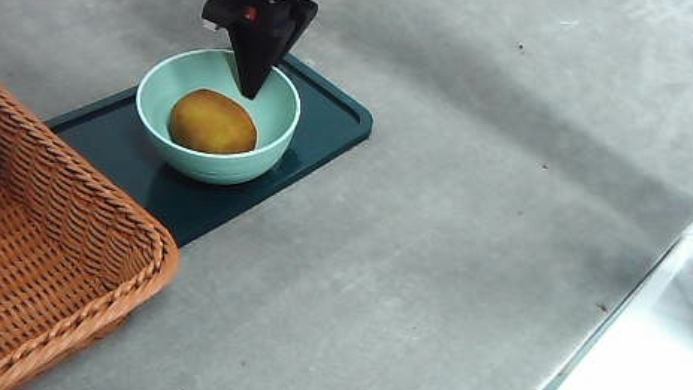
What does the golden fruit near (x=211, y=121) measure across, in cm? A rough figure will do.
Approximately 6 cm
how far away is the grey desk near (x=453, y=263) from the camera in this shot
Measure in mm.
Approximately 525 mm
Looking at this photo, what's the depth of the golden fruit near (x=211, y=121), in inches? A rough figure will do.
Approximately 20 in
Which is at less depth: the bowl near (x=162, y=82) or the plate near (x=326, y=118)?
The bowl
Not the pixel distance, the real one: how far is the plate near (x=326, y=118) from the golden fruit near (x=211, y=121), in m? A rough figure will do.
Approximately 0.13 m
